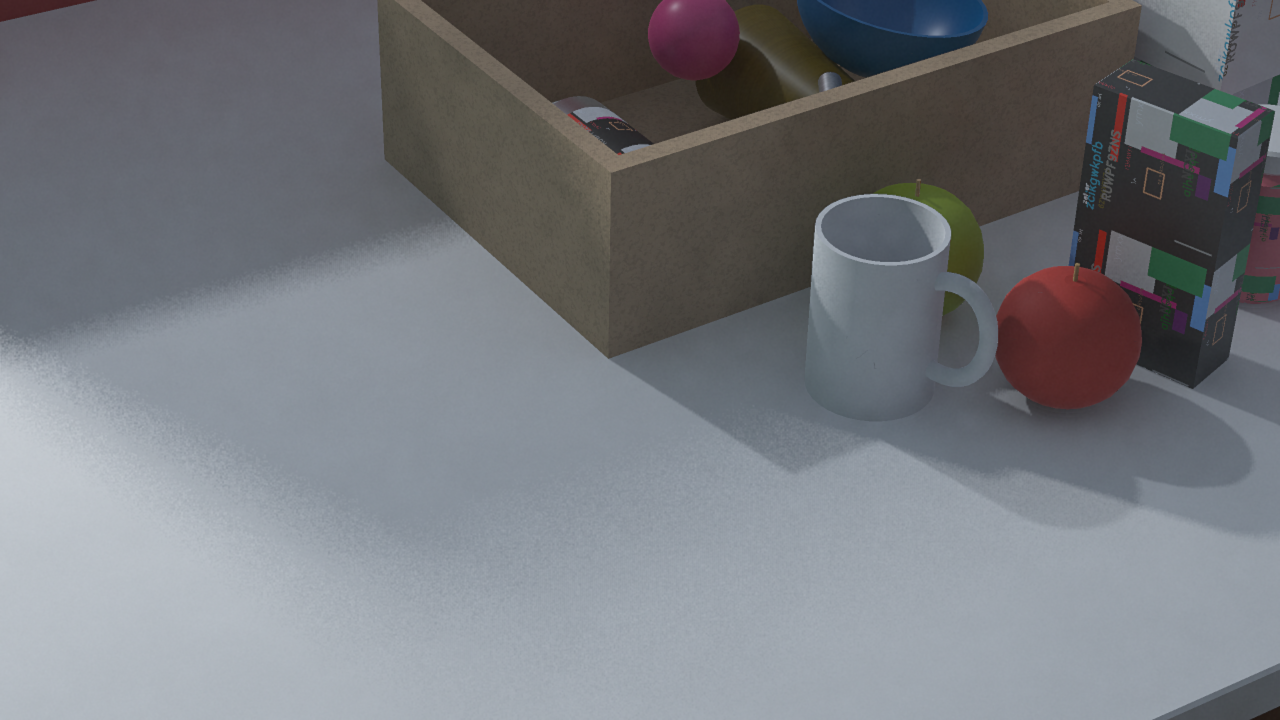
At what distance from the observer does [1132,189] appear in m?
1.33

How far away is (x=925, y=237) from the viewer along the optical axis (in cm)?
133.0

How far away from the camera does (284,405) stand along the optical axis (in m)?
1.33

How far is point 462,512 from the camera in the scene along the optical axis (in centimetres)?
125.8

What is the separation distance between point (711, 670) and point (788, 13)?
63.4 centimetres

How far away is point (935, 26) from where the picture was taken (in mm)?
1572

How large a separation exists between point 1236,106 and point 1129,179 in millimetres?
69

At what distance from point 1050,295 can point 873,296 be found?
98 millimetres

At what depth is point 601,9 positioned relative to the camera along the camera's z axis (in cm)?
157.2

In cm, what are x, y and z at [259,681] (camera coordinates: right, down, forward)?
(-17.8, 15.0, 115.1)

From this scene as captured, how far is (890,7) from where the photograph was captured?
5.197ft

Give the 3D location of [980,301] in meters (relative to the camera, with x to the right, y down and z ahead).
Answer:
(0.177, -0.030, 1.284)

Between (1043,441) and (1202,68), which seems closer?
(1043,441)

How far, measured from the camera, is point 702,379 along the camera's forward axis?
1360 mm

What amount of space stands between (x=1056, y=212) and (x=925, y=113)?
0.14 m

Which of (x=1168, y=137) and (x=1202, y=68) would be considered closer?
(x=1168, y=137)

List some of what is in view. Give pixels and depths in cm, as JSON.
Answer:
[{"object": "mug", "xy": [885, 309], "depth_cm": 128.9}, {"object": "ball", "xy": [693, 37], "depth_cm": 149.7}]

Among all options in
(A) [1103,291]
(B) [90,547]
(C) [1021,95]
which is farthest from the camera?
(C) [1021,95]
